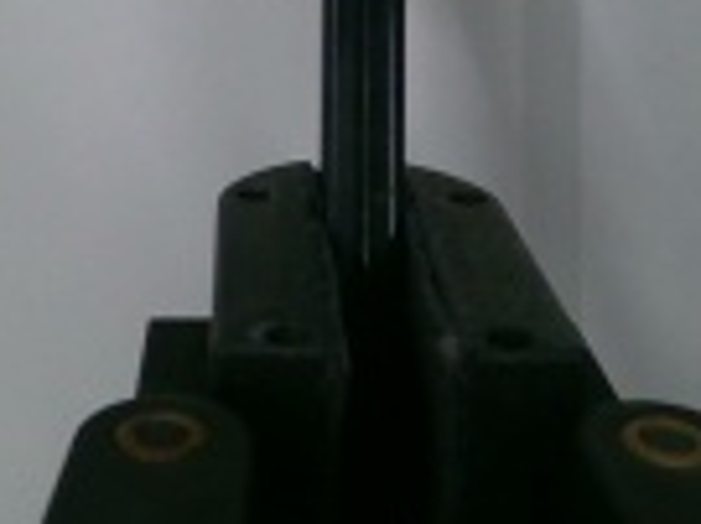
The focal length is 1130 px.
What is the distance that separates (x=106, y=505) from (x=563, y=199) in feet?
0.290

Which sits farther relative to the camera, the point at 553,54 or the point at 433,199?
the point at 553,54

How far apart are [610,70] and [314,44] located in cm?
3.7

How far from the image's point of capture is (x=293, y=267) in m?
0.088

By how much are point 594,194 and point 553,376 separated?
0.070 meters

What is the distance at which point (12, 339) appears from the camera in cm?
13.7

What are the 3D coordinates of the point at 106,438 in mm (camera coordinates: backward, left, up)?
(-72, 16, -11)

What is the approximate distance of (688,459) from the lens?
73mm

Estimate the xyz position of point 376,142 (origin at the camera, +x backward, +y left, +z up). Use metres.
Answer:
(-0.093, -0.002, 0.010)

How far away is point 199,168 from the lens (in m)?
0.137

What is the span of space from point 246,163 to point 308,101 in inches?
0.42

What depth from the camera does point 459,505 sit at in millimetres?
78

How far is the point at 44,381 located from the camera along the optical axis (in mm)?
138

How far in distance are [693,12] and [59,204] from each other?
0.082m

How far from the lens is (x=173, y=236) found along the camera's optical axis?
13.8cm

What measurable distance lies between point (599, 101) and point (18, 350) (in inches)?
3.08

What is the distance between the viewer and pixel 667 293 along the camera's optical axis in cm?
14.2

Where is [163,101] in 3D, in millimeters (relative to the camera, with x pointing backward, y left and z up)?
(-137, 23, 20)

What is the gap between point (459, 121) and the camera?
0.455 ft
